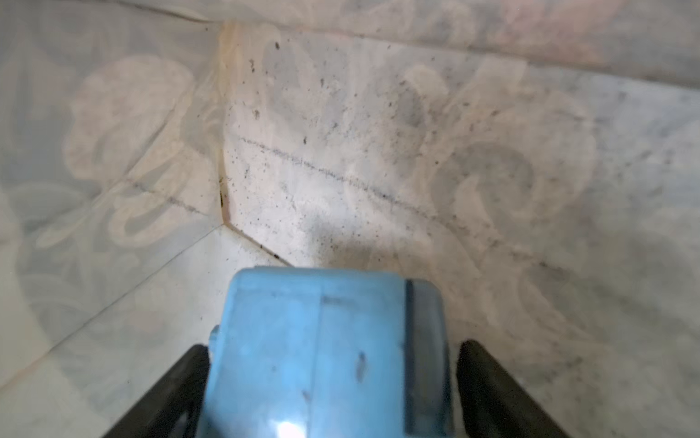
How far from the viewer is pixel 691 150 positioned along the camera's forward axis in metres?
0.073

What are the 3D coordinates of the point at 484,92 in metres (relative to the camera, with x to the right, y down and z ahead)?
(0.039, -0.035, 0.090)

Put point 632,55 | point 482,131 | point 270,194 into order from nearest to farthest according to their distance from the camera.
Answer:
point 632,55
point 482,131
point 270,194

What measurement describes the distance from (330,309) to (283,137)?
80 mm

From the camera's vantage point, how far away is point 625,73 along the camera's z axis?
7.5cm

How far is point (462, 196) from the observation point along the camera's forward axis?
103 mm

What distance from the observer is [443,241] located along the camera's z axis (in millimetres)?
111

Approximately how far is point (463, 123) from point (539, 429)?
2.87 inches

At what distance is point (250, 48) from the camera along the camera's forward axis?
0.418 feet

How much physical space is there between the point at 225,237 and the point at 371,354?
0.120 meters

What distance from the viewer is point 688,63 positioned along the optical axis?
2.65 inches

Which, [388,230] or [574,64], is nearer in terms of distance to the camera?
[574,64]

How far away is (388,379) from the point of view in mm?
74

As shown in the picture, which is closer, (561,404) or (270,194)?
(561,404)

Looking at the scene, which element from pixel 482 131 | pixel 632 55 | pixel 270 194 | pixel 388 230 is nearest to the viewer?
pixel 632 55

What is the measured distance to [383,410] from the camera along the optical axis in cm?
7.2

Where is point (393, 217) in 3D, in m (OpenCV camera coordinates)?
(0.016, -0.001, 0.118)

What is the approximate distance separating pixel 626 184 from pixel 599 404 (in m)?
0.062

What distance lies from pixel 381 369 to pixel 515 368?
6.0cm

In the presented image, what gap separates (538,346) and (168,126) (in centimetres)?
15.9

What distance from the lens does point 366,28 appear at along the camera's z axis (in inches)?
3.77

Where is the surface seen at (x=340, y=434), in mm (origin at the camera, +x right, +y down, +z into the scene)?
(-2, 44, 71)

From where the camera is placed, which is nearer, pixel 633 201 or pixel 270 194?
pixel 633 201
